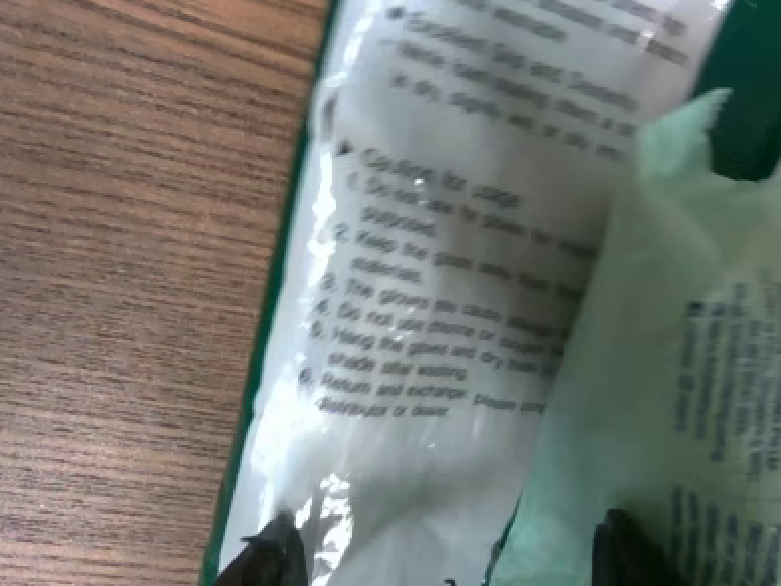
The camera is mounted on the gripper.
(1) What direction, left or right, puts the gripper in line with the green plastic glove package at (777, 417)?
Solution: right
